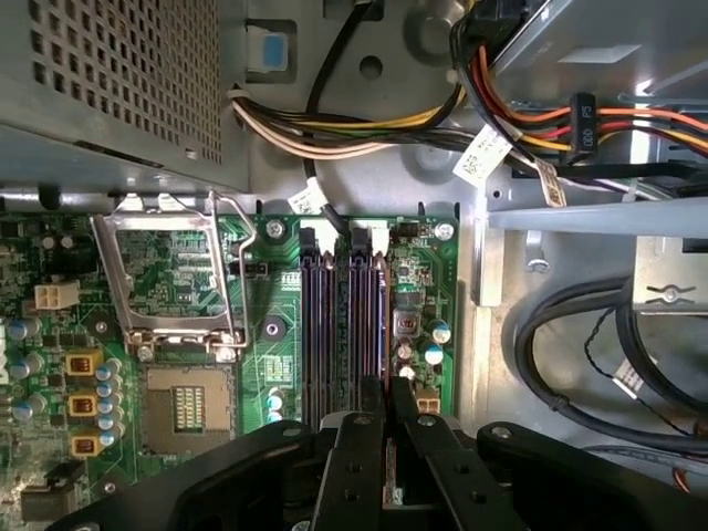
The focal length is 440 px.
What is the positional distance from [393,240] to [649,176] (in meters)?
0.110

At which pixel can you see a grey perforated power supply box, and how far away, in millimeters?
(112, 76), 82 millimeters

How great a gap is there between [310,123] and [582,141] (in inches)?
4.11

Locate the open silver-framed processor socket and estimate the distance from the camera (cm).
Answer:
[167, 282], 18.9 cm

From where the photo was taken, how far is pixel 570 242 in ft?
0.665

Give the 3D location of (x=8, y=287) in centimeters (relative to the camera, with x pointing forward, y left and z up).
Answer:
(18.8, 15.1, -0.7)

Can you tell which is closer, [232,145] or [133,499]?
[133,499]

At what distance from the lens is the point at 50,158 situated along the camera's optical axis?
85 mm

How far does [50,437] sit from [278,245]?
0.448 ft

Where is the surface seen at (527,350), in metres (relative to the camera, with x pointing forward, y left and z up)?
(0.204, -0.081, -0.037)

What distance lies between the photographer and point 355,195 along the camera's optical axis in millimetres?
195

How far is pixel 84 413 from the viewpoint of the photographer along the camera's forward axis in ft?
0.615

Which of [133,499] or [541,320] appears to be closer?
[133,499]

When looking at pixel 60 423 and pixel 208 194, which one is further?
pixel 60 423

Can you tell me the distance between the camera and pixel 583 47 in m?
0.121

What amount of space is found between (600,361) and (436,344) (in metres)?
0.087

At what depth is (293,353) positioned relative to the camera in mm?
194

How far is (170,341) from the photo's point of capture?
184 millimetres

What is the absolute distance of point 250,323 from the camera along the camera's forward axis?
191mm
